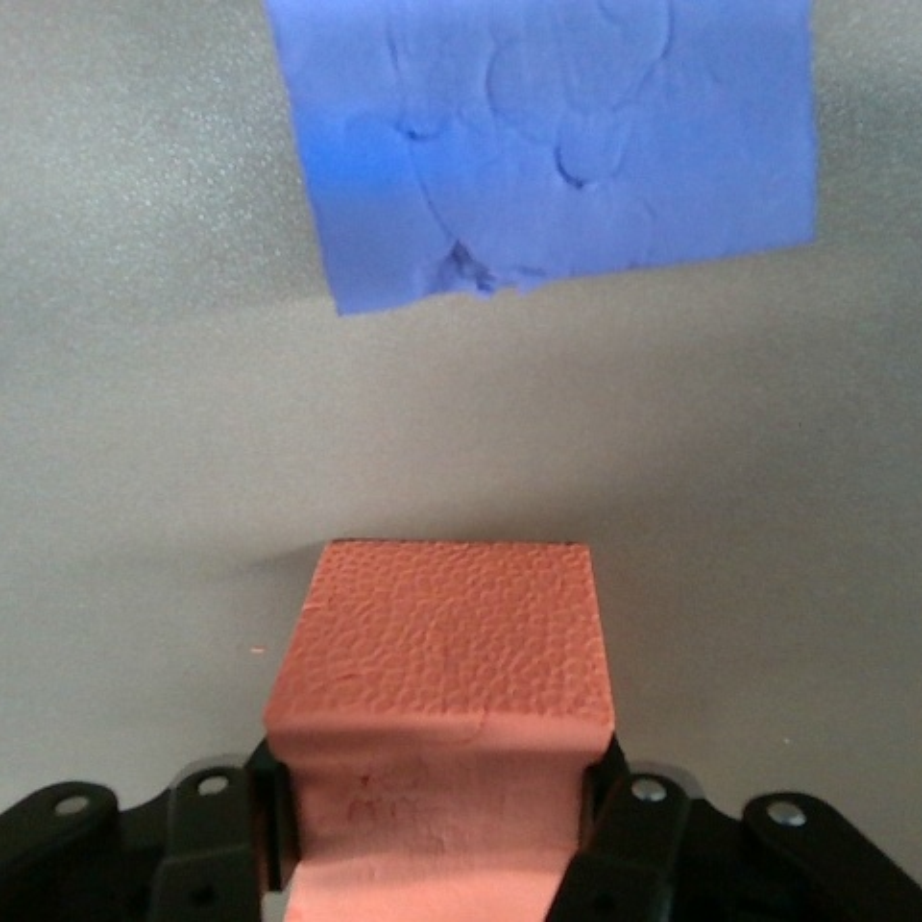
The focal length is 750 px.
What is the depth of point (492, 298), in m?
0.150
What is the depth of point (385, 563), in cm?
15.9
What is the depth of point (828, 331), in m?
0.153
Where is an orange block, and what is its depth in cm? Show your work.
Pixel: (440, 709)
Edges: (267, 731), (611, 731)
Span in the image = 611 - 267 = 344 px
True span ≈ 5.6 cm
Depth = focal length × true span / span in the image = 750 × 5.6 / 344 = 12.2 cm
